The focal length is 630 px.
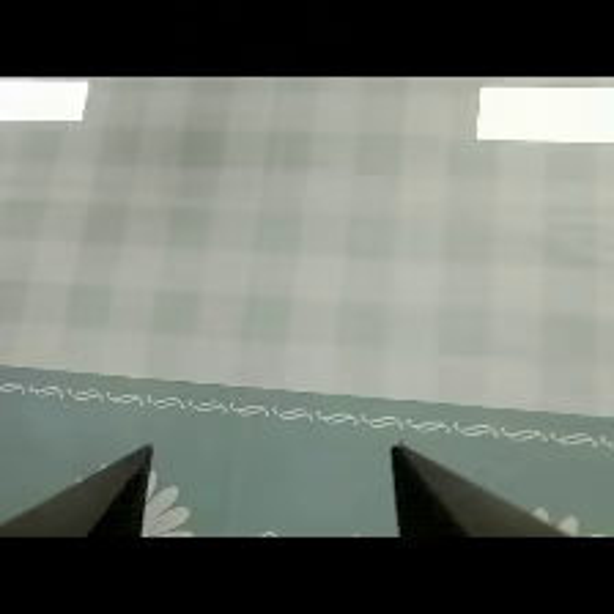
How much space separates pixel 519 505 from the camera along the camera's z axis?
1.487 ft

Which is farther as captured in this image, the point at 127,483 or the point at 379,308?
the point at 379,308

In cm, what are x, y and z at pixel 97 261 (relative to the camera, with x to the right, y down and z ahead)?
(-15.1, -7.1, 56.3)

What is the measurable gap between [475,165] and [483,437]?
233 millimetres

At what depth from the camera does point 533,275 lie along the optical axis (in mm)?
506

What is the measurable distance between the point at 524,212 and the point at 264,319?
0.764 feet

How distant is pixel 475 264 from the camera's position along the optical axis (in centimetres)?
51.5

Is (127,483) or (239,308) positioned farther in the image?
(239,308)

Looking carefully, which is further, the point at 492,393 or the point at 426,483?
the point at 492,393

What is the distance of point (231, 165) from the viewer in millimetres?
569

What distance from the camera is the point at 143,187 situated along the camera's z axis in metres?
0.576

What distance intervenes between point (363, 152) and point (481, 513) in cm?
46.3

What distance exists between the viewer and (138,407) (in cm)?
51.9

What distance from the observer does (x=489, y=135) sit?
0.544 meters

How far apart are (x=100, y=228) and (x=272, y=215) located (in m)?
0.158

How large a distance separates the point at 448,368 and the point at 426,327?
3.8 cm

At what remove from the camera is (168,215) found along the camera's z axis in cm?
56.5

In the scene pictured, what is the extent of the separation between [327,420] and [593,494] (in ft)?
0.642

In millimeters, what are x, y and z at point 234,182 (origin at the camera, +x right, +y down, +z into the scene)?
(-29, -143, 565)

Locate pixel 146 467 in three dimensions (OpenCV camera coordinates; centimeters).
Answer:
(-3.5, 3.7, 18.6)

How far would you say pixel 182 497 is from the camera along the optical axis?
0.493 m
